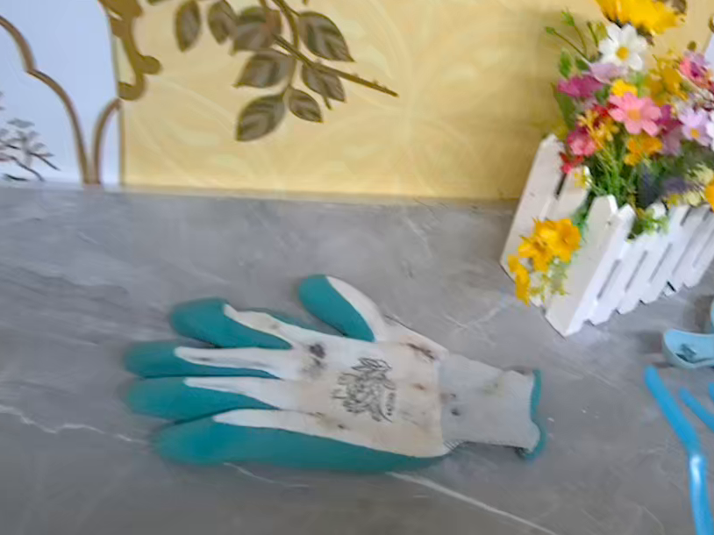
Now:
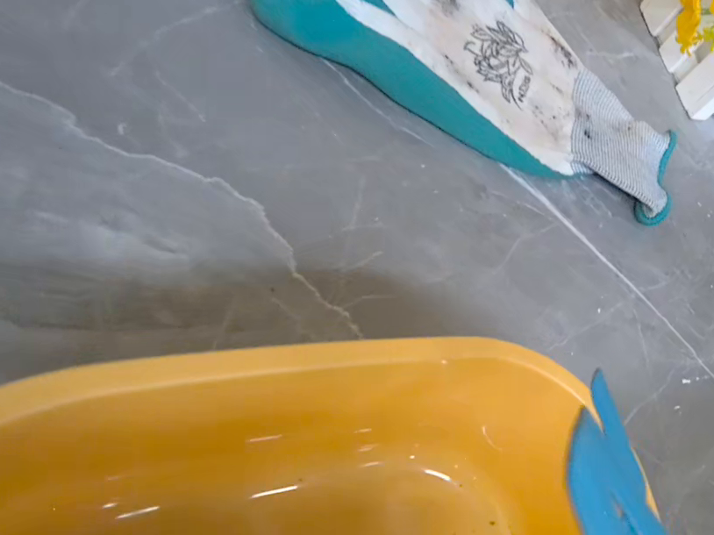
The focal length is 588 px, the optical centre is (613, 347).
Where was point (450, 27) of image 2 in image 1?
[319, 387]
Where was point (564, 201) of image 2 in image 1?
[448, 475]
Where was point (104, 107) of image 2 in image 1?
out of view
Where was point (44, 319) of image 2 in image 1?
out of view
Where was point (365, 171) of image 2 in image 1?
out of view
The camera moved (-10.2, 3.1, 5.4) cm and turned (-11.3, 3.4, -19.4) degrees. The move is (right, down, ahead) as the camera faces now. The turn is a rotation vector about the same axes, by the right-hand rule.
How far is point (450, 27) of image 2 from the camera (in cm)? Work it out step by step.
In image 1: (319, 387)
Lens distortion: small, but non-square pixels can throw off triangulation
Estimated depth ≈ 26.6 cm
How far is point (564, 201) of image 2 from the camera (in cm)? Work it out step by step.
In image 1: (448, 475)
Lens distortion: small, but non-square pixels can throw off triangulation
Estimated depth ≈ 29.7 cm
